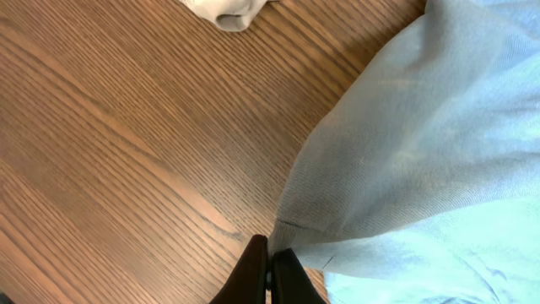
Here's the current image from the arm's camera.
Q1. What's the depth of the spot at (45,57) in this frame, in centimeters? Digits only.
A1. 23

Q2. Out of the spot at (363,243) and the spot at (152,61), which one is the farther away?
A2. spot at (152,61)

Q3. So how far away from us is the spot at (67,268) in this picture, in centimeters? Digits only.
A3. 28

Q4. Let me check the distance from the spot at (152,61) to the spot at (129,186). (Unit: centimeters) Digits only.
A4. 11

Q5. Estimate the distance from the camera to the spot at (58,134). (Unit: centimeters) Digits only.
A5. 25

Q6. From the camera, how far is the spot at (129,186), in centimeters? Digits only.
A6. 24

